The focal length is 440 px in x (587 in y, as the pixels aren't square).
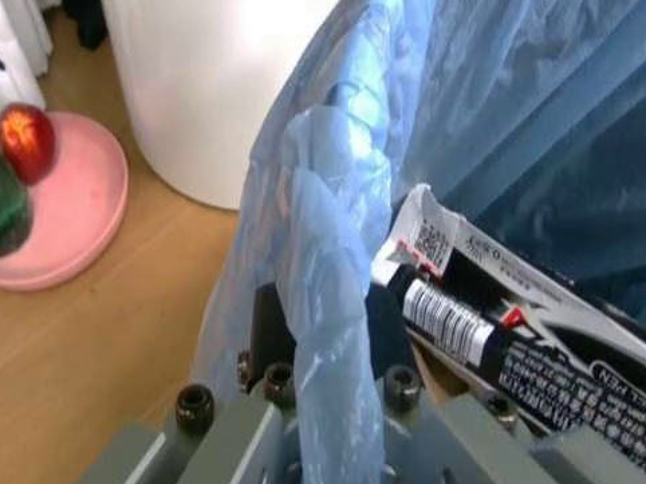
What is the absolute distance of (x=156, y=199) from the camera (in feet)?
1.85

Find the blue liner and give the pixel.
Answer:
[327, 351]

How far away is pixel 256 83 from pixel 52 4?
473mm

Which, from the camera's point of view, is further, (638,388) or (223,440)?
(638,388)

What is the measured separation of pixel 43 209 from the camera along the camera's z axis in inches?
20.54

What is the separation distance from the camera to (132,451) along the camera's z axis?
0.07 meters

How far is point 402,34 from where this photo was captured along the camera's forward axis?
150 mm

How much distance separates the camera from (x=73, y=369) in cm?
44.6

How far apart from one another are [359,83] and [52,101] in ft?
2.15

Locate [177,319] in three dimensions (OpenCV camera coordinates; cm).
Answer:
(-17.1, 6.8, 49.3)

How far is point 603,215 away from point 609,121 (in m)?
0.04

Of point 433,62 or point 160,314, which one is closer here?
point 433,62

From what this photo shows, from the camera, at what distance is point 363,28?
131mm

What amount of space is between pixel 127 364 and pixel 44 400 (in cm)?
8.8

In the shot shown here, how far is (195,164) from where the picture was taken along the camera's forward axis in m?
0.52

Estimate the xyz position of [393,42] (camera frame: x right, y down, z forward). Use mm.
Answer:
(22, -47, 142)

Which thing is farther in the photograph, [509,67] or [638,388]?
[509,67]

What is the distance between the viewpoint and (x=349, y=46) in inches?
4.99
